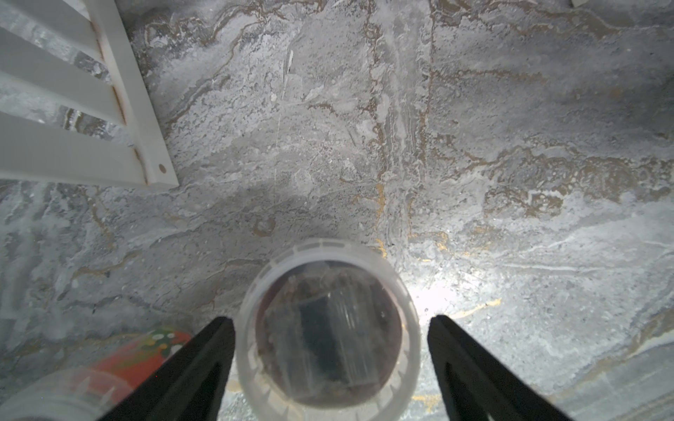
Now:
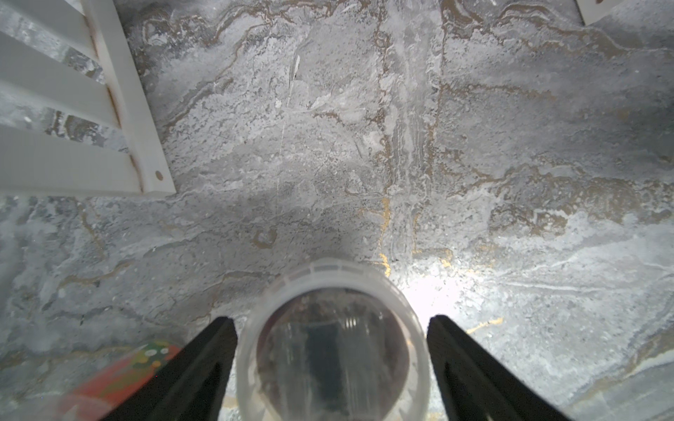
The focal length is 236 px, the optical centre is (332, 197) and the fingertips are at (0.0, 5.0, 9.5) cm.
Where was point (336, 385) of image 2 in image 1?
[332, 355]
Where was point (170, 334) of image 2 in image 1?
[176, 320]
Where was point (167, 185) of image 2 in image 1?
[170, 177]
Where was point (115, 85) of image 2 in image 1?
[119, 84]
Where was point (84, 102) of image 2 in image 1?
[91, 99]
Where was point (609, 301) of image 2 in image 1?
[609, 281]
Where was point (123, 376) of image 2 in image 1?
[132, 356]
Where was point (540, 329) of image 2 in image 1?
[538, 310]
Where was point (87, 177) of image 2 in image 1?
[93, 168]
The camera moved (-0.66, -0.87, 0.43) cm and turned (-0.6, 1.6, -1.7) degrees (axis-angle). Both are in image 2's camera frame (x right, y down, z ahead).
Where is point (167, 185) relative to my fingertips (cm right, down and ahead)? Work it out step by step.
In image 1: (170, 177)
Lens distortion: small, but non-square pixels can throw off triangulation
Depth by eye ≈ 13.3 cm
Right of the camera = (x - centre x) × depth / focal length = (167 - 332) × 13.3 / 236 = -9.3 cm
Down from the camera = (y - centre y) × depth / focal length = (185 - 197) × 13.3 / 236 = -0.7 cm
Offset = (right, down, depth) - fingertips = (-9.3, -0.7, 13.3) - (0.0, 5.0, 9.5) = (-9.3, -5.7, 3.8) cm
Between the fingers? no
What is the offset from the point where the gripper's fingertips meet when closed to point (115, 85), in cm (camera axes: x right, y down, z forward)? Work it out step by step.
In image 1: (119, 84)
Lens distortion: small, but non-square pixels can throw off triangulation
Depth by eye ≈ 12.1 cm
Right of the camera ≈ -11.1 cm
Down from the camera ≈ -5.4 cm
Offset = (right, down, depth) - fingertips = (-11.1, -5.4, 12.1) - (0.0, 5.0, 9.5) = (-11.1, -10.4, 2.6) cm
Between the fingers? no
